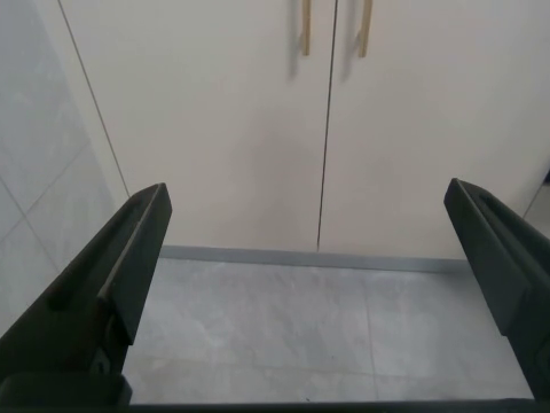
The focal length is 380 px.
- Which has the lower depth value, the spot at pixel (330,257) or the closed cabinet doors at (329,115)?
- the closed cabinet doors at (329,115)
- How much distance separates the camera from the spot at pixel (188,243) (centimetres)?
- about 91.2 centimetres
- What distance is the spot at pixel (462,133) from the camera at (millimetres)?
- about 658 millimetres
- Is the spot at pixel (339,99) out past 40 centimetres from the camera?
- yes
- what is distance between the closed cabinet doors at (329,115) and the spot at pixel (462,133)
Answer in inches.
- about 9.3 inches
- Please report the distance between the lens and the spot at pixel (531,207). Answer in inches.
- about 29.5 inches
